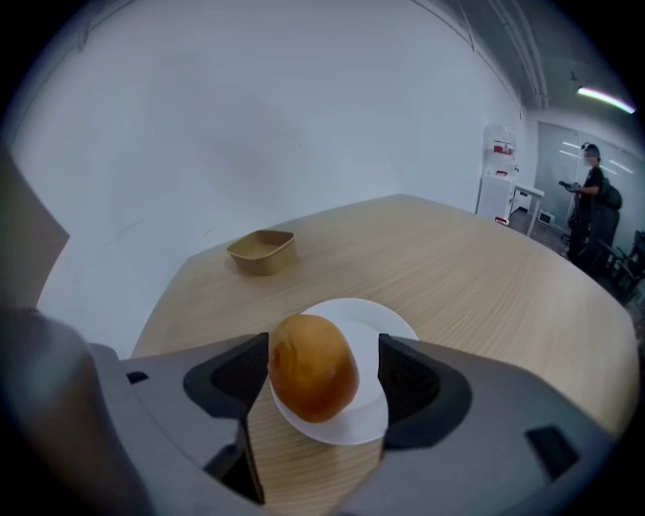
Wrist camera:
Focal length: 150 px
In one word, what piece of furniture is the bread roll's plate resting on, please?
Table
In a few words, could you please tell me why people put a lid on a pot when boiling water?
To trap heat and boil faster.
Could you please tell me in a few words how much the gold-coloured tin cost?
Sorry, the photo can't show that.
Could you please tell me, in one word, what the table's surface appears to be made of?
Wood
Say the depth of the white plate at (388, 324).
approximately 15.6 cm
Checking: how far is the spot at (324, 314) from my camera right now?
approximately 18.0 cm
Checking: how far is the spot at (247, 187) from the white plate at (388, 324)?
approximately 55.4 cm
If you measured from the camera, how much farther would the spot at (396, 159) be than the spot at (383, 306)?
approximately 41.4 cm
